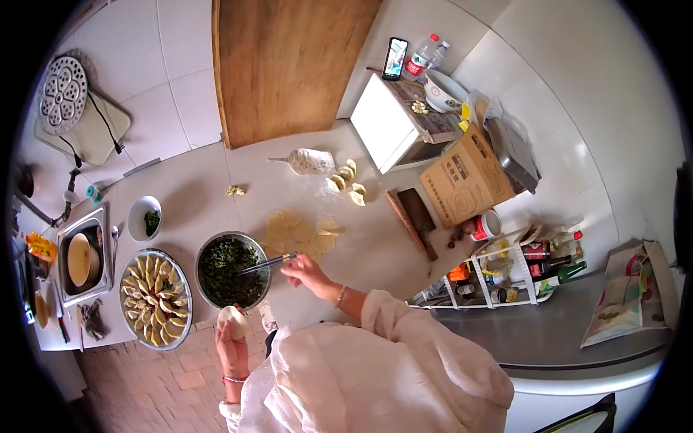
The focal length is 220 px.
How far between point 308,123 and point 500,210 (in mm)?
914

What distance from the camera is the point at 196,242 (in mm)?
558

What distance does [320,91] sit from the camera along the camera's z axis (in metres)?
0.64

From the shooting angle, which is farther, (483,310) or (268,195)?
(483,310)

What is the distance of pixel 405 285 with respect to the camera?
727 mm

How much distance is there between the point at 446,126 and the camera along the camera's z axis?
684 mm

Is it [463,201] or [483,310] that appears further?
[483,310]

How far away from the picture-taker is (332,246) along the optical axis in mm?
703

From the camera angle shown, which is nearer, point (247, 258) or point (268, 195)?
point (247, 258)

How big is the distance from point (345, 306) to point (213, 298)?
0.36 metres

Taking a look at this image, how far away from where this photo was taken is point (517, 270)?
811 mm

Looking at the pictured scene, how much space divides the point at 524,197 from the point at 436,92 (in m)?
0.58

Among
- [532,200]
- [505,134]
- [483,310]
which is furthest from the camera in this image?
[483,310]

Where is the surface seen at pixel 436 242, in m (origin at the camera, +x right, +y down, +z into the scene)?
(0.336, 0.100, 0.846)

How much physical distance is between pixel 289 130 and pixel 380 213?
0.46 metres

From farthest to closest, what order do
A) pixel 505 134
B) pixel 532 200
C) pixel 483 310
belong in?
pixel 483 310 > pixel 532 200 > pixel 505 134

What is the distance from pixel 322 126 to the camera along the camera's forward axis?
0.82m

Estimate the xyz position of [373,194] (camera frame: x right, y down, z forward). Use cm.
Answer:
(7.7, -8.6, 82.1)

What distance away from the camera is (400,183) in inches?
35.15

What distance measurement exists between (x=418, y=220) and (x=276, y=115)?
659 millimetres

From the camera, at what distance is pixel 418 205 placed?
88.9 cm

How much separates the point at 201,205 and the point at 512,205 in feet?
4.00

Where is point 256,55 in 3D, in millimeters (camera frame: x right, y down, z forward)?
(-251, -423, 422)
